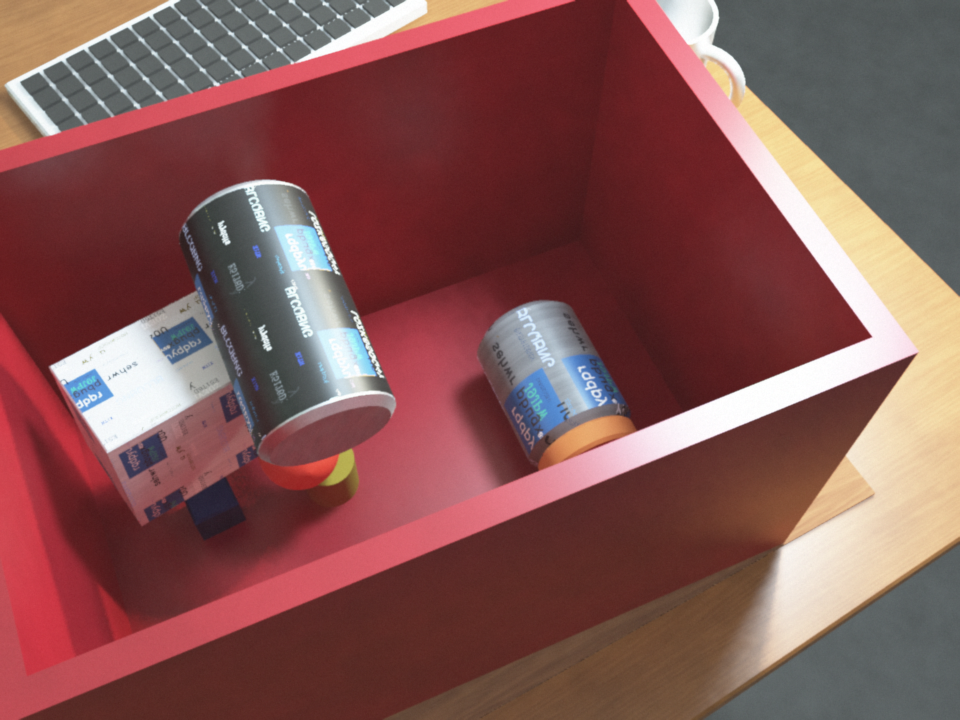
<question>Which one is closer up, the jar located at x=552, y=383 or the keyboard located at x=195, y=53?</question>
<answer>jar</answer>
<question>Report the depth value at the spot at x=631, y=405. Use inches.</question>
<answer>26.7</answer>
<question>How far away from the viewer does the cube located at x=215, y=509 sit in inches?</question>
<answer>24.0</answer>
